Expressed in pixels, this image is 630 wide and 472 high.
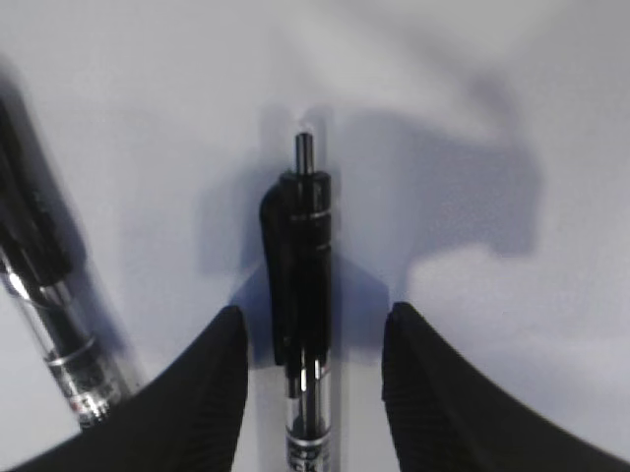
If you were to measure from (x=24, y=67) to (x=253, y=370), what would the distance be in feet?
0.286

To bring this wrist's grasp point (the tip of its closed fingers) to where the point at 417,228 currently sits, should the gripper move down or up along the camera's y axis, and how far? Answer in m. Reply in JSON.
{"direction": "up", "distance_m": 0.023}

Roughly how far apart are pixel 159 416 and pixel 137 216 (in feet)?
0.174

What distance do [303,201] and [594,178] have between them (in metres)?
0.068

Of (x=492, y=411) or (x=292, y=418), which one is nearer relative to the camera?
(x=492, y=411)

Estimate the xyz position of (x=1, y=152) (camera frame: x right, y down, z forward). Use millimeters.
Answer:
(-66, -14, 102)

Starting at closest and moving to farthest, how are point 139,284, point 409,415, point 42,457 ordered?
point 42,457 < point 409,415 < point 139,284

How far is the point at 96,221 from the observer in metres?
0.113

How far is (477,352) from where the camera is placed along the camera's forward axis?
126mm

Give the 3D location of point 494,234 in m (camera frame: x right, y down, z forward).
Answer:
(0.042, 0.004, 0.116)

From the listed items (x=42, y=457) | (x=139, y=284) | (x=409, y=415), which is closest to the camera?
(x=42, y=457)

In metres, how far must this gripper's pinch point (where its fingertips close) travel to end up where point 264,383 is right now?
0.023

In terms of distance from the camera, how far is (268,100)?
0.344 ft

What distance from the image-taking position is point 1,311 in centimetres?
11.9

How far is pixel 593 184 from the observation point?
113 mm

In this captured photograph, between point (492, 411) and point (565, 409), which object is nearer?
point (492, 411)

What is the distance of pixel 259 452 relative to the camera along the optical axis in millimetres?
134

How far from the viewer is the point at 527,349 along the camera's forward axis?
126 mm

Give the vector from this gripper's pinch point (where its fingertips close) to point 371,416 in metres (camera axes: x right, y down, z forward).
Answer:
(0.016, 0.028, 0.010)

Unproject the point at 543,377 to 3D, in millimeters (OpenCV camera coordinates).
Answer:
(60, 42, 129)

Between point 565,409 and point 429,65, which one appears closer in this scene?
point 429,65

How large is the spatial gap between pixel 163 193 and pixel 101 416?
0.057m

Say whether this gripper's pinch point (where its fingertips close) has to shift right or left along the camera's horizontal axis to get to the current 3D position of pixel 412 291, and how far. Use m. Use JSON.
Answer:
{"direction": "right", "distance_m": 0.025}

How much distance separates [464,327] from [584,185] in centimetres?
4.4

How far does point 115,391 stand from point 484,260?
96 millimetres

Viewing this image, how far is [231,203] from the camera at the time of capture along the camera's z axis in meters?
0.112

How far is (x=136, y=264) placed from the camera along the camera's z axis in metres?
0.116
